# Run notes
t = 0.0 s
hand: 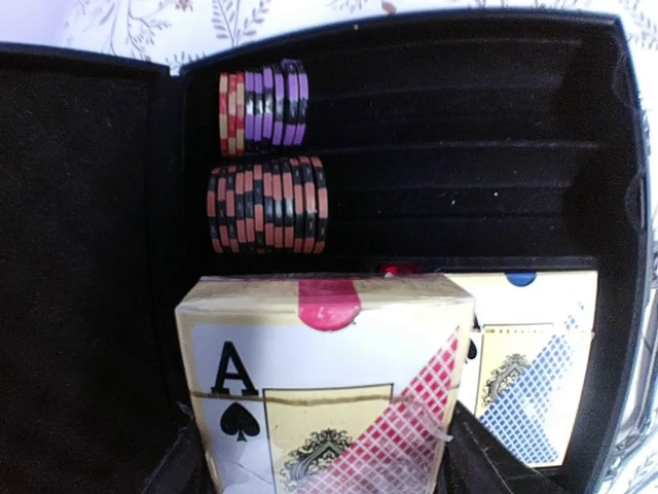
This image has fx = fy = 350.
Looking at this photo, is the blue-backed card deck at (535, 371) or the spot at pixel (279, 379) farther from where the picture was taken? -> The blue-backed card deck at (535, 371).
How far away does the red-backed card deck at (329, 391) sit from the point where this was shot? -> 70 mm.
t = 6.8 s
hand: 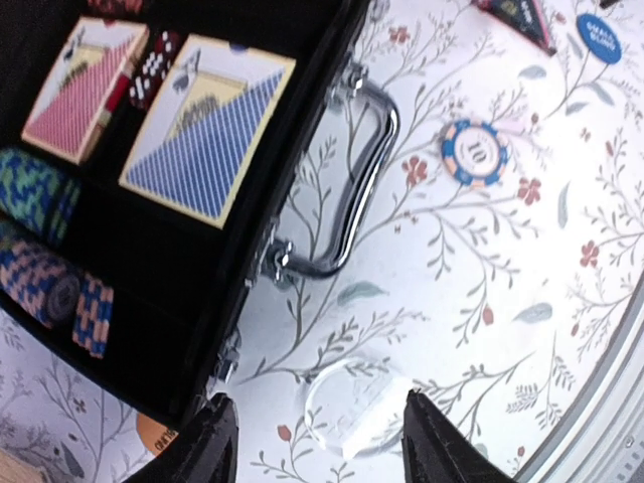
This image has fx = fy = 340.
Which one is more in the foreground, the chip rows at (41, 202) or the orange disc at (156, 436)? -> The chip rows.
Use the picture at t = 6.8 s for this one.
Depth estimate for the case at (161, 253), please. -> 159 mm.
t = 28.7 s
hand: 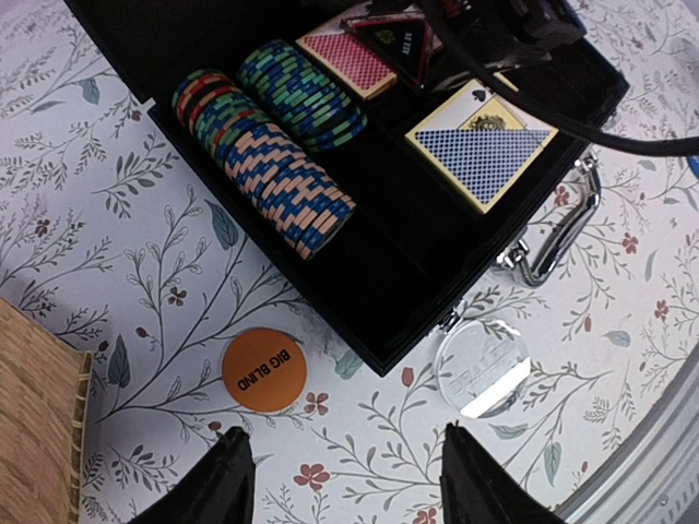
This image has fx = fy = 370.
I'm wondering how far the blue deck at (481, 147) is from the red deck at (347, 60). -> 98 mm.
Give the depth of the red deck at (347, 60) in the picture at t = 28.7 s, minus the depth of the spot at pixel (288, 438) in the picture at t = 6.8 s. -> 39 mm.
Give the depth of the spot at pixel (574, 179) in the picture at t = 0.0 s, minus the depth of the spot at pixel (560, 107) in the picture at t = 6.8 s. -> -69 mm.
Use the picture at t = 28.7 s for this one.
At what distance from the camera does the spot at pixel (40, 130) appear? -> 221 mm.
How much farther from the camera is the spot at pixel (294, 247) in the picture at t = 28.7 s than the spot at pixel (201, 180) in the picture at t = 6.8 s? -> 28 mm.
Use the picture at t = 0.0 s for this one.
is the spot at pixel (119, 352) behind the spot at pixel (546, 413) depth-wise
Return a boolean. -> True
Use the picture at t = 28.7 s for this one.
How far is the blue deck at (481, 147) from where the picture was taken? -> 206 mm.
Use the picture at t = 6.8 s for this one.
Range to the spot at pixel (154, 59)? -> 163 mm.
